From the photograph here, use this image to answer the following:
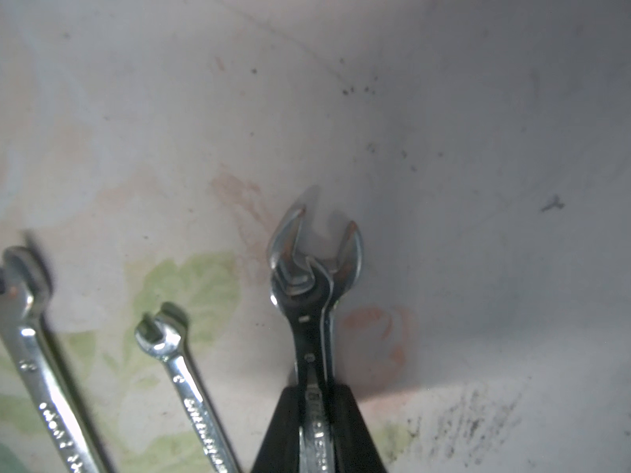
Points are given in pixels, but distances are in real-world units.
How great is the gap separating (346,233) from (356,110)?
0.031 metres

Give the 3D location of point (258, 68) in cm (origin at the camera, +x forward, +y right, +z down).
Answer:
(6.6, -1.4, -3.9)

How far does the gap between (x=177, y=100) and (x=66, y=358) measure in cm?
9.2

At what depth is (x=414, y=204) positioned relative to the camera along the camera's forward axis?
7.6 cm

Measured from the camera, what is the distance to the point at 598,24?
2.54 inches

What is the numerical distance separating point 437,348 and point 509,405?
37 millimetres

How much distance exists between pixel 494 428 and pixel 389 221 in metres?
0.088

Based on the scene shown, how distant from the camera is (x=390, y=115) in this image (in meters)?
0.069

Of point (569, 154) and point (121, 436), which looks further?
point (121, 436)

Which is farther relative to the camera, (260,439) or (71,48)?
(260,439)

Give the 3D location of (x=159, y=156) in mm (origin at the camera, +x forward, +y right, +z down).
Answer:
(71, -43, -20)

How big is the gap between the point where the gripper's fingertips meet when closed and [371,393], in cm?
2.2

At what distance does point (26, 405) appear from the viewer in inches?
3.79

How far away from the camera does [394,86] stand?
68mm

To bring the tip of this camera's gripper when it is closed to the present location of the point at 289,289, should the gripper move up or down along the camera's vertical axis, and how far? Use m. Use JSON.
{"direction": "up", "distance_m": 0.038}

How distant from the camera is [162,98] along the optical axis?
2.66 inches

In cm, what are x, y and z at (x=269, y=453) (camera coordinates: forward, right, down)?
(6.3, -1.1, 4.9)

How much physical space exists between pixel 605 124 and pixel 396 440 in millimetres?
114

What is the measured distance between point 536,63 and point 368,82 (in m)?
0.040

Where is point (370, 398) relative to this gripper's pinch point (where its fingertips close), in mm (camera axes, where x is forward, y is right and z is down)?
(2, 22, 2)

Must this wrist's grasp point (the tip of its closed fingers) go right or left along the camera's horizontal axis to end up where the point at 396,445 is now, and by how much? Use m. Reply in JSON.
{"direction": "right", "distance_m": 0.033}

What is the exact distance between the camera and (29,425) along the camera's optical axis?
9.9 cm

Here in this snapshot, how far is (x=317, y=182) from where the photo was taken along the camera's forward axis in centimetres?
7.4

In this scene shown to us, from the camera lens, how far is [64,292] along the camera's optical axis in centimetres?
8.3
